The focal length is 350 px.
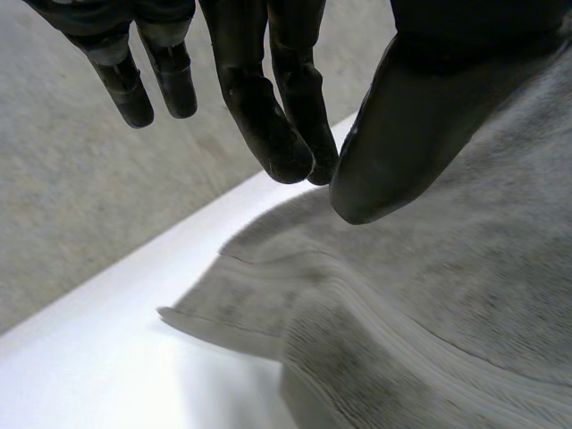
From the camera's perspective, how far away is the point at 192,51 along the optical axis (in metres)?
0.68

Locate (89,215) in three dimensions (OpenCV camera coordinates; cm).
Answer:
(-35.4, -0.3, 62.7)

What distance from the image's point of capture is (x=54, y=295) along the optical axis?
0.62m

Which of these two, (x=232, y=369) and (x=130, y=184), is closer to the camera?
(x=232, y=369)

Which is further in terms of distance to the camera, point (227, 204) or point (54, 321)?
point (227, 204)

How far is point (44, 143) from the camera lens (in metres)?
0.58

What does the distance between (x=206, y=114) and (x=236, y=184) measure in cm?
15.6

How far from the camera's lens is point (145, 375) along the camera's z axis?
1.086 feet

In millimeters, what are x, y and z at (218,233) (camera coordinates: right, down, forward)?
(-111, 26, 569)

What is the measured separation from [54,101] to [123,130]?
0.11m

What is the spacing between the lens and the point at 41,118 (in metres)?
0.57

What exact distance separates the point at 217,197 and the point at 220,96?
8.09 inches

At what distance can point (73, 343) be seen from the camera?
17.63 inches

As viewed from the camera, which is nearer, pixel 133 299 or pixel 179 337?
pixel 179 337

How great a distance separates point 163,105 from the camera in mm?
662

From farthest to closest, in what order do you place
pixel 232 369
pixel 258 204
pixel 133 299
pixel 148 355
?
pixel 258 204, pixel 133 299, pixel 148 355, pixel 232 369

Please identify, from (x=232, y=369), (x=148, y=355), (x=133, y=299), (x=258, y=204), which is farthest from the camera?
(x=258, y=204)

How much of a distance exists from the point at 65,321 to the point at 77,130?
31.6 cm

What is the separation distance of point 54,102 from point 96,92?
0.215 ft

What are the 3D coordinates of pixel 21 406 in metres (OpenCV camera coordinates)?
(-0.285, 0.203, 0.375)

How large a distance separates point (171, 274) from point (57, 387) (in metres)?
0.18

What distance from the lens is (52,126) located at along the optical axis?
0.58 metres

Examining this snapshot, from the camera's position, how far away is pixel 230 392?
27.0cm
